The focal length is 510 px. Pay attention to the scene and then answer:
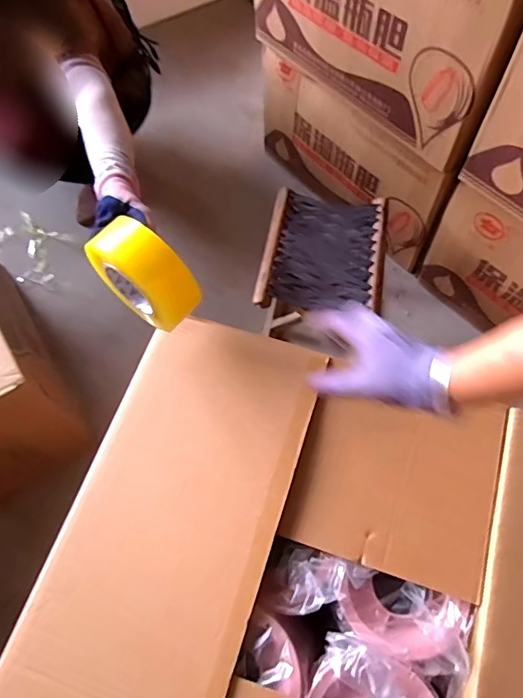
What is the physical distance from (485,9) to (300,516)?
2.435 feet

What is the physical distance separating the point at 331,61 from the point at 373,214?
308 mm

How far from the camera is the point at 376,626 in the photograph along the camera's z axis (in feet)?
1.916

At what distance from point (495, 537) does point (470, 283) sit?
0.659 meters

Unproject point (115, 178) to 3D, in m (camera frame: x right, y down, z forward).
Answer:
(-0.201, -0.234, 0.697)

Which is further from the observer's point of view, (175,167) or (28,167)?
(175,167)

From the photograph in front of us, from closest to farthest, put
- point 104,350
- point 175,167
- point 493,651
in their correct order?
point 493,651, point 104,350, point 175,167

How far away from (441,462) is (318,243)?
1.780 ft

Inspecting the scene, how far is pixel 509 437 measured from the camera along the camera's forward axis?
643mm

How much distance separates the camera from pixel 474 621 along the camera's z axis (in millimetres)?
573

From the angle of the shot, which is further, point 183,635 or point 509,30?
point 509,30

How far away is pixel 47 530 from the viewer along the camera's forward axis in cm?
108.4

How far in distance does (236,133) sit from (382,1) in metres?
0.803

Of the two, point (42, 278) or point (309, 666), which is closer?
point (309, 666)

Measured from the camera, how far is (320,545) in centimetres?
61.4

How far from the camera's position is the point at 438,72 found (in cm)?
83.4

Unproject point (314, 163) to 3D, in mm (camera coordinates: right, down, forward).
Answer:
(136, -477, 1307)

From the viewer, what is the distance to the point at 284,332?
47.22 inches

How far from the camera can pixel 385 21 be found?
2.794ft

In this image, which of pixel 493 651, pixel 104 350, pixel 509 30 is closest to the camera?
pixel 493 651

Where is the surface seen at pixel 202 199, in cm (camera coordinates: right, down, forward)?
(-16.6, -42.1, 143.0)

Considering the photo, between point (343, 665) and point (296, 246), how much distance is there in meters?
0.727

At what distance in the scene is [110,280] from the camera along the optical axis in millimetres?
634
